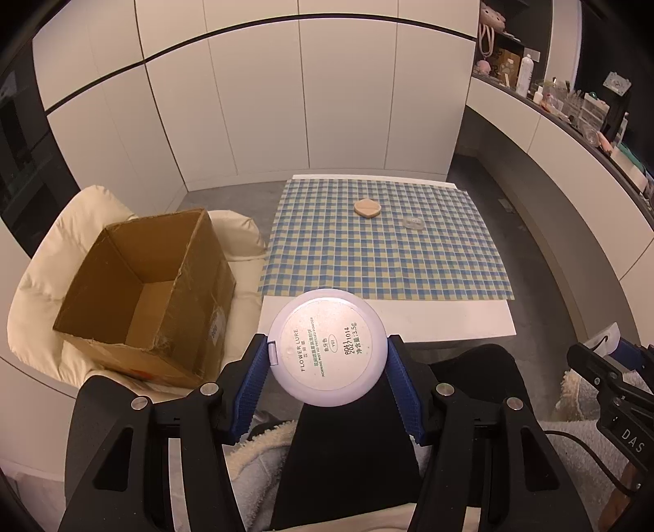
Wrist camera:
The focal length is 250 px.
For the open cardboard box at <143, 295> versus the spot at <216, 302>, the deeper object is the open cardboard box at <143, 295>.
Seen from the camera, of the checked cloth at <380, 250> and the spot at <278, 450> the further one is the checked cloth at <380, 250>.
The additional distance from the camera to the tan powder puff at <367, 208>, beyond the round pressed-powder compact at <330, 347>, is 52.2 cm.
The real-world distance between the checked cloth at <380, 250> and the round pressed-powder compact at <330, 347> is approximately 48.5 cm.
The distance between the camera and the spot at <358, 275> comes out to 52.9 cm.
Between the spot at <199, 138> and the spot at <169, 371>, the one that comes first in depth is the spot at <169, 371>.
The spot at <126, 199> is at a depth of 95.2 cm.
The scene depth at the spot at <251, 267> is 61.4 cm.
